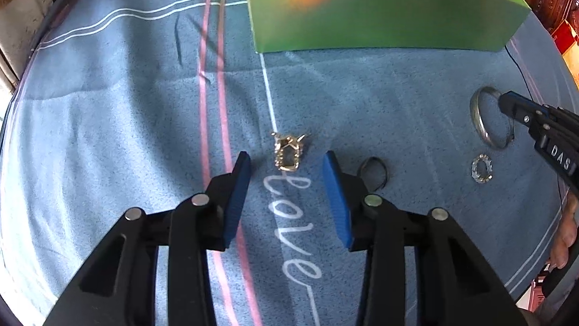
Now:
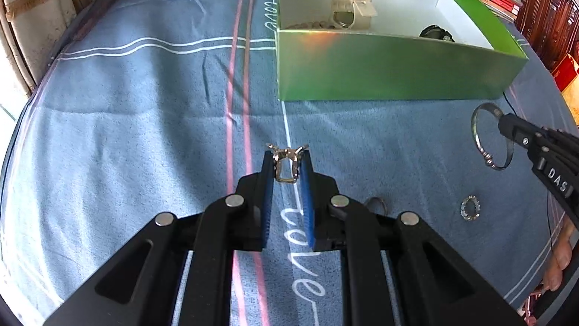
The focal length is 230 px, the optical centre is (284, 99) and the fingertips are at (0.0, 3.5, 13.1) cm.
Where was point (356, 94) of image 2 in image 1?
[344, 42]
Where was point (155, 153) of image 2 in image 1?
[125, 125]
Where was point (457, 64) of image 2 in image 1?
[455, 6]
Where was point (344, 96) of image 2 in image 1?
[331, 44]
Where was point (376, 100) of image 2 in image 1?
[367, 47]
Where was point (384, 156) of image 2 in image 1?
[381, 109]
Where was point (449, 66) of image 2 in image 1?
[448, 7]
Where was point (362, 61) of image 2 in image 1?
out of view
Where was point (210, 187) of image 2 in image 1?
[182, 157]
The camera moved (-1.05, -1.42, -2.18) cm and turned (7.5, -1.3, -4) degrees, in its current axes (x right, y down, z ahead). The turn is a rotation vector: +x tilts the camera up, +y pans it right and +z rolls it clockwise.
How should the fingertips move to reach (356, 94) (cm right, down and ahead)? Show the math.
In image 1: (344, 42)
Lens distortion: too large to triangulate
Estimated depth ≈ 18.5 cm
Right of the camera ≈ 6.0 cm
Down from the camera ≈ -0.4 cm
Offset = (right, down, depth) - fingertips = (6.0, -0.4, 18.5) - (0.0, 3.5, 13.1) = (6.0, -3.9, 5.4) cm
Is that point where the fingertips would close? no
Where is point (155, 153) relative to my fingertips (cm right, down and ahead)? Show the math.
In image 1: (125, 125)
Lens distortion: too large to triangulate
Estimated depth ≈ 16.0 cm
Right of the camera ≈ -10.4 cm
Down from the camera ≈ 4.4 cm
Offset = (right, down, depth) - fingertips = (-10.4, 4.4, 16.0) - (0.0, 3.5, 13.1) = (-10.4, 0.9, 2.9) cm
Is that point where the fingertips would close? no
